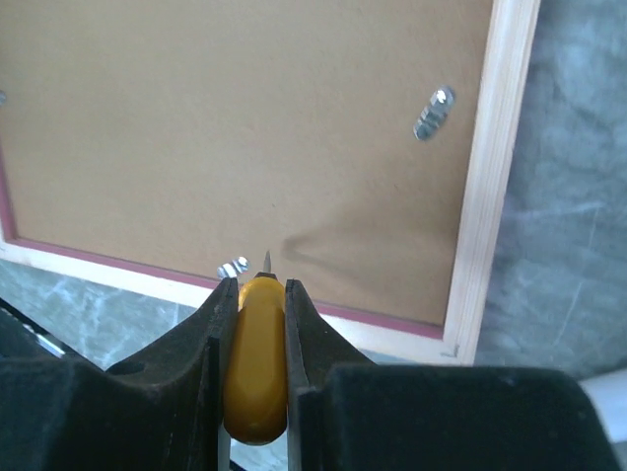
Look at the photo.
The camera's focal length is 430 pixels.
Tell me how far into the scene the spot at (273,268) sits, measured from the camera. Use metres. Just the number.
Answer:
0.243
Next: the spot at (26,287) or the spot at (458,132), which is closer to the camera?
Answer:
spot at (458,132)
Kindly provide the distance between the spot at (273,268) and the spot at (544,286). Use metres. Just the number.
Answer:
0.134
